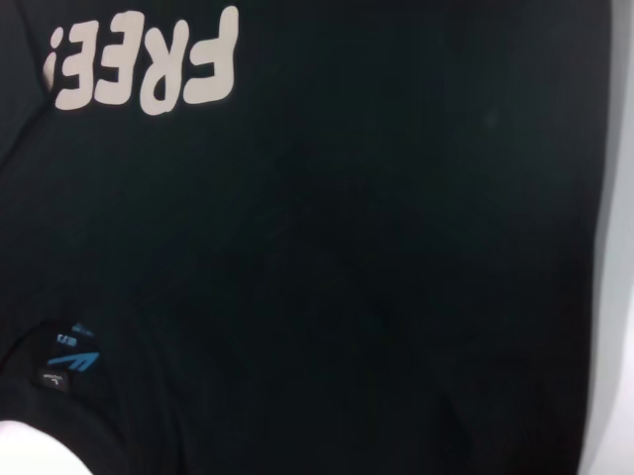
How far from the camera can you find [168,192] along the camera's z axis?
311mm

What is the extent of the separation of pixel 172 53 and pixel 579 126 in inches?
8.58

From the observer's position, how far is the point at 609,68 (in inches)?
7.85

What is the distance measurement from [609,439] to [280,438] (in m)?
0.124

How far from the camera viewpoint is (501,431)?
200 millimetres

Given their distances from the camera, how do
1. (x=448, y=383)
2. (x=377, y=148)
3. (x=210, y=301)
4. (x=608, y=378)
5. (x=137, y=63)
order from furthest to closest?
(x=137, y=63), (x=210, y=301), (x=377, y=148), (x=448, y=383), (x=608, y=378)

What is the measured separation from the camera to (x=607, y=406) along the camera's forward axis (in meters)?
0.184

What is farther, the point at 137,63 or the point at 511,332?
the point at 137,63

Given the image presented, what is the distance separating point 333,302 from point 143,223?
12.8cm

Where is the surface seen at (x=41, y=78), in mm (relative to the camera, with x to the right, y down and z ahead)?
(-185, -106, 399)

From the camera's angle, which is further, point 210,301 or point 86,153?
point 86,153

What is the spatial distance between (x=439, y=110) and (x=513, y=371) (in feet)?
0.329

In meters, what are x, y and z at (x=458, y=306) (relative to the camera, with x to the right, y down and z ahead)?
(0.048, 0.024, 0.215)

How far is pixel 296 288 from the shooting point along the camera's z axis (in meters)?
0.256

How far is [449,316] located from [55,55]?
0.318 metres

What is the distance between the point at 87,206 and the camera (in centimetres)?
34.8

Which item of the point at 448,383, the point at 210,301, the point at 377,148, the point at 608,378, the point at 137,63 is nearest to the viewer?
the point at 608,378

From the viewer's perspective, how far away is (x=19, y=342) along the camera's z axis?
35.8 centimetres

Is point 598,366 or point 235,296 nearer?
point 598,366

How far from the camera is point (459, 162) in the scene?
223mm

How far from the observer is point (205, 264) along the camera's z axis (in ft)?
0.945

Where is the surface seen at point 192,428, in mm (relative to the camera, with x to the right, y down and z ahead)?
(-59, 86, 274)

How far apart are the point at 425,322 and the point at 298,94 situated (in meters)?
0.120
